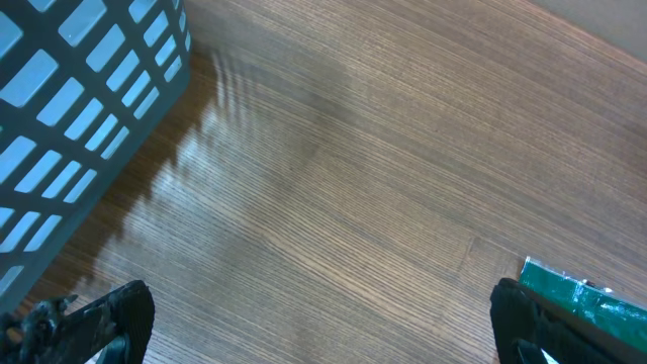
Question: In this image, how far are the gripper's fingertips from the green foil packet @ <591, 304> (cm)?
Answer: 31.6cm

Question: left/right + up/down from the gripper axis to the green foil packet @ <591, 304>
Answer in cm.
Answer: right by 23.8cm and down by 15.2cm

